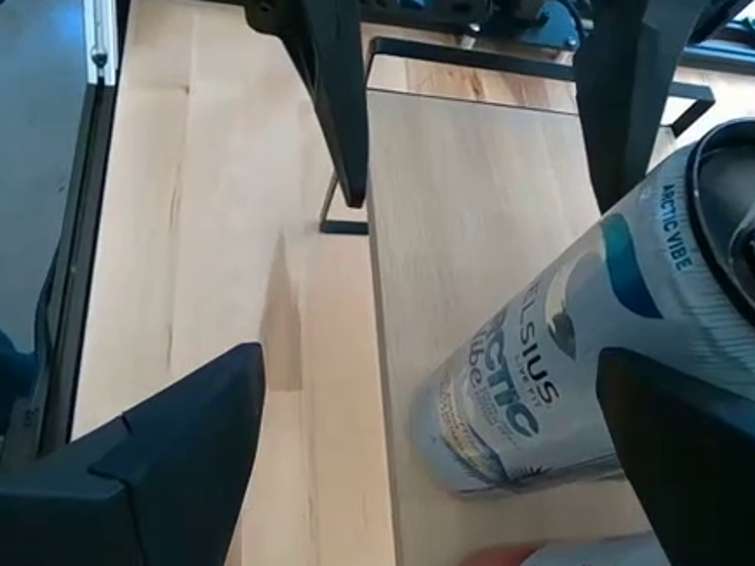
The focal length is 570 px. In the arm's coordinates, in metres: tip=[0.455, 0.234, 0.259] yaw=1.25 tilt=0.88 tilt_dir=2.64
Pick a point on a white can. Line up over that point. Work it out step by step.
White can: pixel (642, 333)
Going straight down, the gripper lands at: (317, 510)
Gap right in the image ≈ 0.034 m
Gap up in the image ≈ 0.004 m
Image right, in the arm's axes = (cos(yaw), sin(yaw)) = (cos(1.25), sin(1.25)) = (0.315, 0.949)
Image up, in the arm's axes = (-sin(yaw), cos(yaw)) = (-0.949, 0.315)
Move = gap right · image right + gap up · image up = 0.034 · (0.315, 0.949) + 0.004 · (-0.949, 0.315) = (0.007, 0.034) m
Target = tip + move = (0.455, 0.234) + (0.007, 0.034) = (0.462, 0.268) m
Distance to move = √(0.007² + 0.034²) = 0.035 m
Lined up already (within 0.02 m)? 0.035 ≥ 0.02, so no
